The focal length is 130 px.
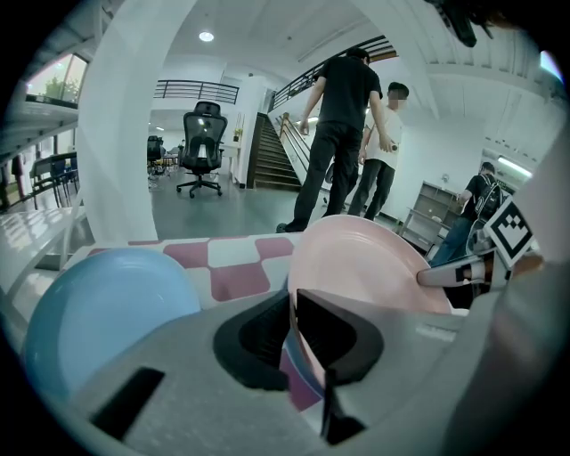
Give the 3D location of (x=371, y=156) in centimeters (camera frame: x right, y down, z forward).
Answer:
(79.8, -66.6, 110.0)

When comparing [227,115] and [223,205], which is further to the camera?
[227,115]

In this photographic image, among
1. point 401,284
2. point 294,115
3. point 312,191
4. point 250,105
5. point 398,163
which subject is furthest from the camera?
point 294,115

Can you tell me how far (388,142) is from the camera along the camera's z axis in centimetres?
80.4

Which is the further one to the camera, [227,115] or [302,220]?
[227,115]

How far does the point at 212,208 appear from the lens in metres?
1.347

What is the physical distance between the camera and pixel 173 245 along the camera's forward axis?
20.4 cm

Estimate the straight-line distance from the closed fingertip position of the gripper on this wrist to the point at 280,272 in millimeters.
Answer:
115

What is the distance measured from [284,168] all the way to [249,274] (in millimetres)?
3426

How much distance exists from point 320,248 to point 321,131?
0.920 metres

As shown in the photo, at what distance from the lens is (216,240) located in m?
0.249

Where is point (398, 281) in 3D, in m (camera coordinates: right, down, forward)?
(0.150, 0.079, 0.146)

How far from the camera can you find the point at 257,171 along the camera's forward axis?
2.772 m

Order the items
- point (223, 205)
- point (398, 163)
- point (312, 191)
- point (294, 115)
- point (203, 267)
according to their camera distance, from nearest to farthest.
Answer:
point (203, 267), point (312, 191), point (223, 205), point (398, 163), point (294, 115)

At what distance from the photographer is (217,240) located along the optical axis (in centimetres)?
25.3

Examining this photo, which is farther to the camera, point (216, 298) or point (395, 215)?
point (395, 215)

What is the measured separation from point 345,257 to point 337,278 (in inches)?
1.05

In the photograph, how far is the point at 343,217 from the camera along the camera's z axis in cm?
15.4

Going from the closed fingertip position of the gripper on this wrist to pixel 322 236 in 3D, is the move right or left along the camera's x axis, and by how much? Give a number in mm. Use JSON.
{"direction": "right", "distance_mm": 29}

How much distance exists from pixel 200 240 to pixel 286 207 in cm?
168.8

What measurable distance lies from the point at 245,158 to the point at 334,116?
1.896m

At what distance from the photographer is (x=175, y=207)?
1.175 m

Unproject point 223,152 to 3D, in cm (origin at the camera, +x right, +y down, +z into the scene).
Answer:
(-128.6, -141.1, 228.2)

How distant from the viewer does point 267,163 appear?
310.6 cm

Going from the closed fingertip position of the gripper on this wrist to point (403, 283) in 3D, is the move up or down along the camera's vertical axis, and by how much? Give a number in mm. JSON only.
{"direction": "down", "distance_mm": 29}

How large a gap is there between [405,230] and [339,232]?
10.007 feet

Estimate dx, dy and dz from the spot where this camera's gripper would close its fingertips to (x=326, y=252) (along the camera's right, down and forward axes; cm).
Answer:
(3.3, -2.2, 3.5)
